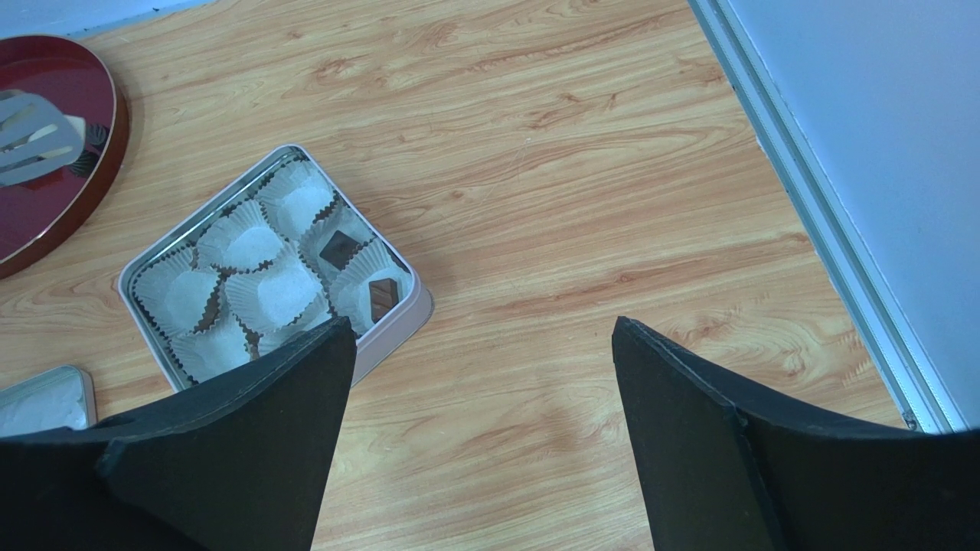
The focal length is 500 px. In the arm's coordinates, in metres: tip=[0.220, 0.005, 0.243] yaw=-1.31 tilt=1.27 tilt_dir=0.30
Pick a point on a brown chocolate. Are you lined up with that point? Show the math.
Brown chocolate: at (383, 288)
Where the gripper would land if lowered vertically: (522, 415)
Gap right in the picture ≈ -0.108 m
Gap up in the picture ≈ 0.099 m
Picture right, in the arm's axes = (cos(yaw), sin(yaw)) = (cos(-1.31), sin(-1.31)) = (0.258, -0.966)
Picture up, in the arm's axes = (-sin(yaw), cos(yaw)) = (0.966, 0.258)
Move = gap right * picture right + gap up * picture up = -0.108 * (0.258, -0.966) + 0.099 * (0.966, 0.258) = (0.068, 0.130) m
Target = tip + move = (0.220, 0.005) + (0.068, 0.130) = (0.288, 0.135) m
Distance to move = sqrt(0.068^2 + 0.130^2) = 0.147 m
Lined up (within 0.02 m)? 0.147 >= 0.02, so no
